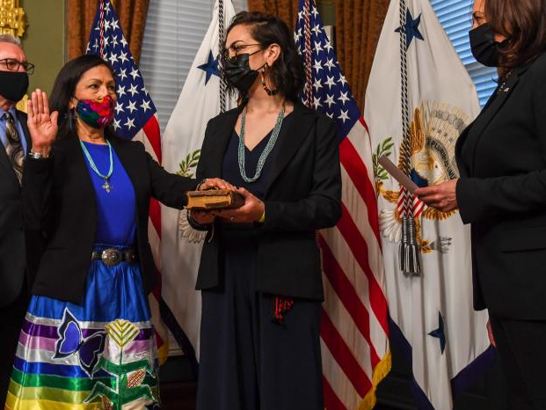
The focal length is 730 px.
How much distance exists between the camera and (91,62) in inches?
96.3

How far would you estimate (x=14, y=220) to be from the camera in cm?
257

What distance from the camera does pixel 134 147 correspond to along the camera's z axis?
252 centimetres

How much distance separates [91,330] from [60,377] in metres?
0.17

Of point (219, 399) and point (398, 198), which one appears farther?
point (398, 198)

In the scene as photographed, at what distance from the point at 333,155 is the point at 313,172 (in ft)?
0.28

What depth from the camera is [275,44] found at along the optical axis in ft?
8.26

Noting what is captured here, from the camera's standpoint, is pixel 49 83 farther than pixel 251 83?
Yes

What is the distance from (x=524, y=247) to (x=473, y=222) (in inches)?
5.9

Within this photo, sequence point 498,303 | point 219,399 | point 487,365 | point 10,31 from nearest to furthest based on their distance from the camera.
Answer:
1. point 498,303
2. point 219,399
3. point 487,365
4. point 10,31

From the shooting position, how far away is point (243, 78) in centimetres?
248

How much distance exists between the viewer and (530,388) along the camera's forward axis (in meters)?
1.82

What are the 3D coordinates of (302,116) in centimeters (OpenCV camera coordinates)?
(9, -29, 241)

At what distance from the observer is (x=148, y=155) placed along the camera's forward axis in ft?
8.46

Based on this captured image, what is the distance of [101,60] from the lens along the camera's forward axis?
2472 millimetres

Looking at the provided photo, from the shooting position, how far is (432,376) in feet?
10.1

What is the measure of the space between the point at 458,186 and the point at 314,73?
143 centimetres

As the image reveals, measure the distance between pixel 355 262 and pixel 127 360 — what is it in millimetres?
1104

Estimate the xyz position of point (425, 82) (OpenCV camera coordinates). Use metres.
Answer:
(0.67, -0.54, 3.30)

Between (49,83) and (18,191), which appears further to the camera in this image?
(49,83)

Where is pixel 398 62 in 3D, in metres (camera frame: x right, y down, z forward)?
(0.56, -0.64, 3.31)

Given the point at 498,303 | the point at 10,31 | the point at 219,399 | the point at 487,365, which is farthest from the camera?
the point at 10,31

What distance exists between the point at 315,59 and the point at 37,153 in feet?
4.98
